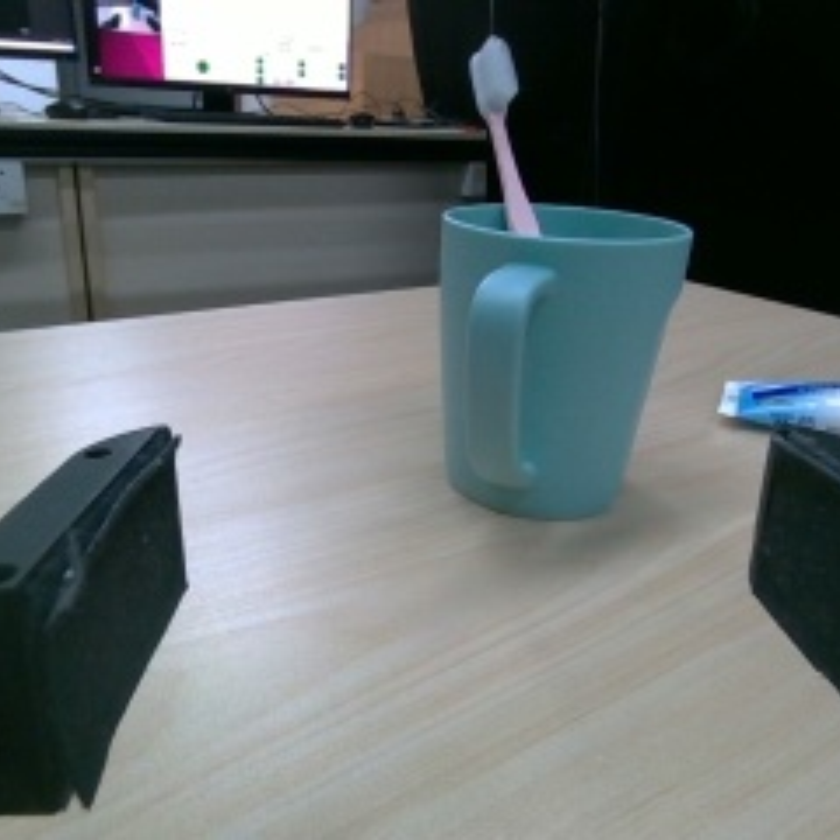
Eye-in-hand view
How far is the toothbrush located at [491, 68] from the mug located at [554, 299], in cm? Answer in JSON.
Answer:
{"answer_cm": 12.4}
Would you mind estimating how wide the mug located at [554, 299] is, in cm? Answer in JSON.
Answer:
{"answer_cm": 7.2}
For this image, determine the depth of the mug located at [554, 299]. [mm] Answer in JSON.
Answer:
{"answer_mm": 234}
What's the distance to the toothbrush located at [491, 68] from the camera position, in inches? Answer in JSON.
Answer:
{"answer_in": 11.9}
